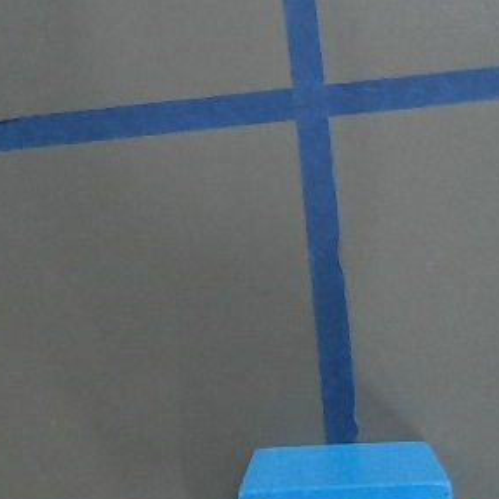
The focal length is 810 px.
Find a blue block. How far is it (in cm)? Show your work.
Pixel: (346, 479)
Edge pixels: (243, 480), (447, 477)
Span in the image = √((447 - 243)² + (480 - 477)²) = 204 px
Physical span ≈ 4.9 cm
Depth = focal length · physical span / span in the image = 810 · 4.9 / 204 = 19.5 cm
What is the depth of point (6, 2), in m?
0.252
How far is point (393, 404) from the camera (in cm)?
23.5
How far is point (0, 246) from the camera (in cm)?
24.6
